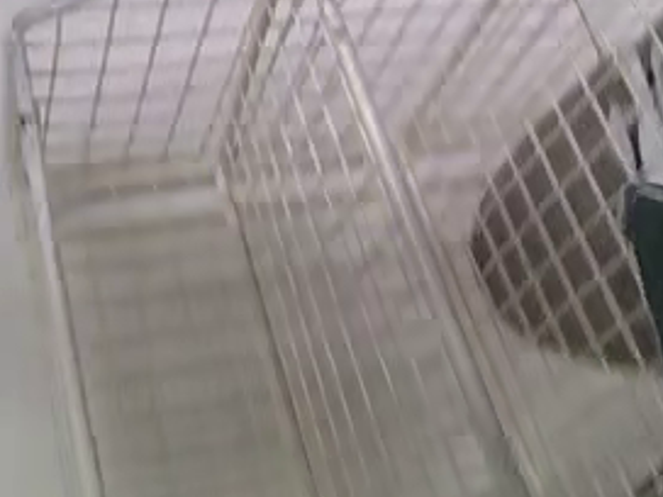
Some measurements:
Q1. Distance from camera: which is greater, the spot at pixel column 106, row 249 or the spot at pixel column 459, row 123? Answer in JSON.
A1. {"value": "spot at pixel column 459, row 123"}

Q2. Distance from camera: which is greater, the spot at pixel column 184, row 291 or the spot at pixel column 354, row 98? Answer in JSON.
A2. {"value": "spot at pixel column 184, row 291"}

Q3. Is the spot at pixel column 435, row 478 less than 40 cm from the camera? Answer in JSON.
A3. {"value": true}

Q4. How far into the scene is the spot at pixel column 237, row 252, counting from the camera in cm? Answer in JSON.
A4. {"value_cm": 30.0}

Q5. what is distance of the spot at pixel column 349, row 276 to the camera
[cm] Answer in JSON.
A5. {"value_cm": 30.4}

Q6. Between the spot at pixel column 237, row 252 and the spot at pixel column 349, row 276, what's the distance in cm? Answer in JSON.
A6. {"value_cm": 3.6}

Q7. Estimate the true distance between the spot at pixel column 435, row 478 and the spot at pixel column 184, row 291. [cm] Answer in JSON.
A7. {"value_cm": 9.1}

